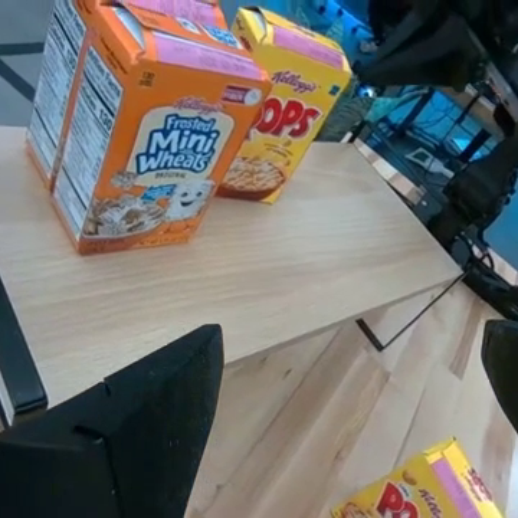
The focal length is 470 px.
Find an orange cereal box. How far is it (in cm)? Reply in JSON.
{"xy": [171, 84], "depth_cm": 19.9}
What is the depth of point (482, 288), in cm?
76.8
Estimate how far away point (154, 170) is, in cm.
23.3
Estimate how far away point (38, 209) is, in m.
0.26
